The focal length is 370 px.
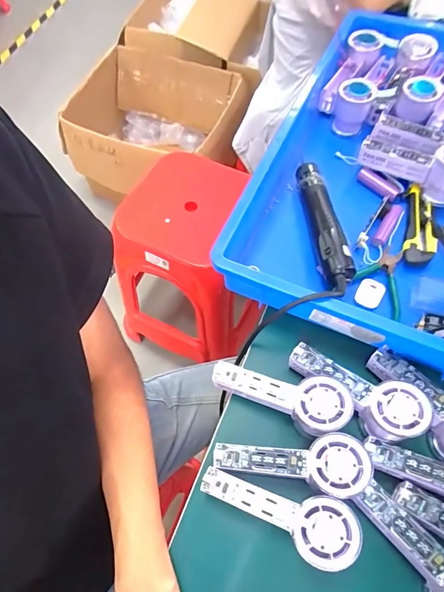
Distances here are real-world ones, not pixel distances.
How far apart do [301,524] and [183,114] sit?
1.763 meters

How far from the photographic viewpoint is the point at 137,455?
362 mm

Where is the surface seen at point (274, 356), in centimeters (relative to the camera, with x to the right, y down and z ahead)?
(6.5, 7.9, 45.7)

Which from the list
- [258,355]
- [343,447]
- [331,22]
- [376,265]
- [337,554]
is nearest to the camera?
[337,554]

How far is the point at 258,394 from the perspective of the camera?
39.4cm

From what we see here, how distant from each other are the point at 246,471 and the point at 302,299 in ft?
0.627

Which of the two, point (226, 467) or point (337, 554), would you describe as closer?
point (337, 554)

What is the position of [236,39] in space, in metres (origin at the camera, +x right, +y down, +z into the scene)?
(0.061, -1.159, 1.910)

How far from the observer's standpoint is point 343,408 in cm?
36.2

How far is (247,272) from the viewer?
42.8cm

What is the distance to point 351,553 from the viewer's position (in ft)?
0.964

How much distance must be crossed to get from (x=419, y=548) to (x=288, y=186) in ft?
1.605

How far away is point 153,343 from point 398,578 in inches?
35.58

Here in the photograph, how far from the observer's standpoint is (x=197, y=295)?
0.909m

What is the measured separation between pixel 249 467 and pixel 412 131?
0.528 m

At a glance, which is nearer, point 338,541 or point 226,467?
point 338,541

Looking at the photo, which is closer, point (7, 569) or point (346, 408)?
point (7, 569)

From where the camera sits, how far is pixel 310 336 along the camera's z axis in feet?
1.541

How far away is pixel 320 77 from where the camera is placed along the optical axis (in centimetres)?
66.5

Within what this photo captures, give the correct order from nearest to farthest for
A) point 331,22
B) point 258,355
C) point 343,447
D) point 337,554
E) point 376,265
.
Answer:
point 337,554, point 343,447, point 258,355, point 376,265, point 331,22

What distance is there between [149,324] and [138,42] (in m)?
1.242

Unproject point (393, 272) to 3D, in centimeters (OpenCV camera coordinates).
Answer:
(22.5, -2.6, 50.6)

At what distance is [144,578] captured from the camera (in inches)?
11.74
